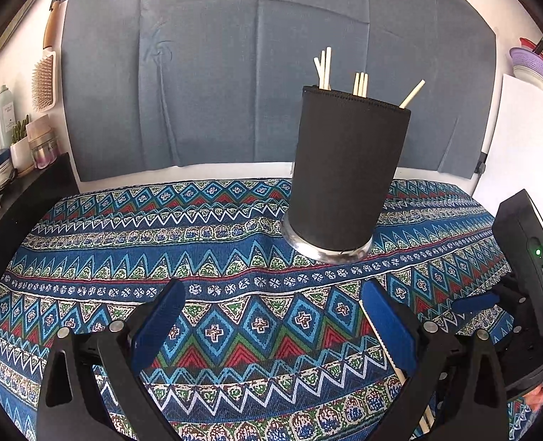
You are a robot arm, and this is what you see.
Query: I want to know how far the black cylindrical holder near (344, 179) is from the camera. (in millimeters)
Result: 176 mm.
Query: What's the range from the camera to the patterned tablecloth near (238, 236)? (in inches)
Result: 9.6 in.
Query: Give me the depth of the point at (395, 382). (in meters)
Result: 0.116 m.
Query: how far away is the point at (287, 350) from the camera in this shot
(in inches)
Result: 5.6 in.
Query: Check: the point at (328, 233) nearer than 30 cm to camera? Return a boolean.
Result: True
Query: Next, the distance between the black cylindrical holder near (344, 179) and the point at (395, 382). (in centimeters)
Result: 17.6 cm.
